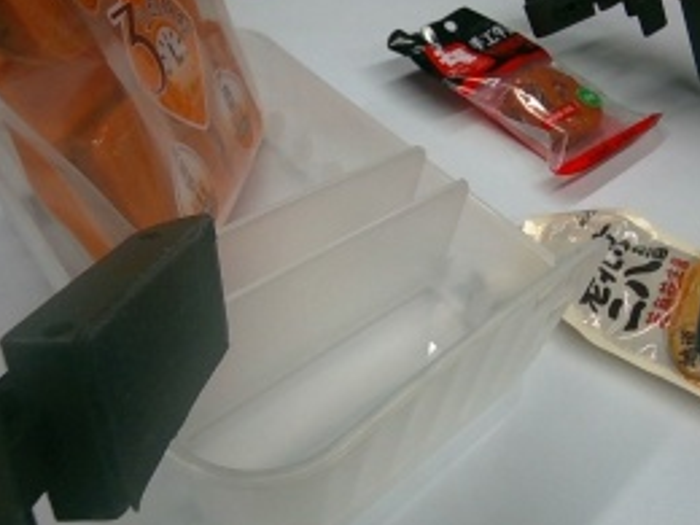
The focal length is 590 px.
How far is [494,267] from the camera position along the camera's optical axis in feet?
0.74

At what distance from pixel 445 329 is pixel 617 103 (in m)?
0.22

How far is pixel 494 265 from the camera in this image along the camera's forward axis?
22.5 cm

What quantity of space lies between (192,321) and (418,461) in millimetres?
127

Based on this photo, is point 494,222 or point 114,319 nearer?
point 114,319

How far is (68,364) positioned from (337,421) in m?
0.16

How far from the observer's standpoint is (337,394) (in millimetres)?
222

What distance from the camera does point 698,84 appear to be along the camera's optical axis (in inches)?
16.17

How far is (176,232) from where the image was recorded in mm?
94

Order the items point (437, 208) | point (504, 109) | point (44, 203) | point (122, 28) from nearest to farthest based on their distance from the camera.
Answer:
point (44, 203), point (122, 28), point (437, 208), point (504, 109)

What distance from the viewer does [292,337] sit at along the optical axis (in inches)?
8.34

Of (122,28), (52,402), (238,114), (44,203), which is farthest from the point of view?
(238,114)

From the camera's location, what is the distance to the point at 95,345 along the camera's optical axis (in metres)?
0.07

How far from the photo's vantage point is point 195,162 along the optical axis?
0.22m

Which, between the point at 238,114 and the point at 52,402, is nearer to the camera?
the point at 52,402

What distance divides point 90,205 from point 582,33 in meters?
0.42

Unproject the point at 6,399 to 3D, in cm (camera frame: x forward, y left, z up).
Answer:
(6.9, 3.7, -1.5)

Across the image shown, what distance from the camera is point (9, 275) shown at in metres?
0.26

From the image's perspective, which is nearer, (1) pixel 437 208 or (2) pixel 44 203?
(2) pixel 44 203

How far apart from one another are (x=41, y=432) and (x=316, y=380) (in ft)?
0.52

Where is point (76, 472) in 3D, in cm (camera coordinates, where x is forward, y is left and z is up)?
(7.1, 3.1, -2.4)

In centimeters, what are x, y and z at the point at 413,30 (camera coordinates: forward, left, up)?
(43.1, -4.8, 17.2)

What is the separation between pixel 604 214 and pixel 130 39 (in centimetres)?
22.2
